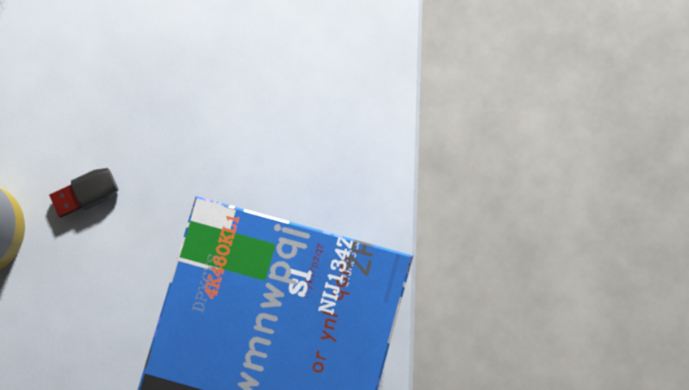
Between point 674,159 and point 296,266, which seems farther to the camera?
point 674,159

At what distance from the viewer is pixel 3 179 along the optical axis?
50.7cm

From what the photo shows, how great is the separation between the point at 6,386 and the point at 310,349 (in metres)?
0.238

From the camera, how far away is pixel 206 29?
1.698 feet

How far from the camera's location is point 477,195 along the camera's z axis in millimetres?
1156

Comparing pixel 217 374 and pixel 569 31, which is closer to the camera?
pixel 217 374

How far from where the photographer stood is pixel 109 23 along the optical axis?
518 millimetres

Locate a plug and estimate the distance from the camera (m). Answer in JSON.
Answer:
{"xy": [84, 192], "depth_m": 0.496}

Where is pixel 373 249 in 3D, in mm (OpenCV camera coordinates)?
(9, 17, 317)

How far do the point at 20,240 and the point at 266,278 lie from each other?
22.6 centimetres

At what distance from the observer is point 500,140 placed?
3.823 ft

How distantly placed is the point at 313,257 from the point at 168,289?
0.045 m

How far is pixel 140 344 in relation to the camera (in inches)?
19.50

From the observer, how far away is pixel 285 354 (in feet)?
1.026

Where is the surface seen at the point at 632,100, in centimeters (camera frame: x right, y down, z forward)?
(32.5, -10.7, 117.2)

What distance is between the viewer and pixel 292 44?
1.695 ft

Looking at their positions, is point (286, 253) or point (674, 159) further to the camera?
point (674, 159)

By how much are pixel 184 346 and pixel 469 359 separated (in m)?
0.848
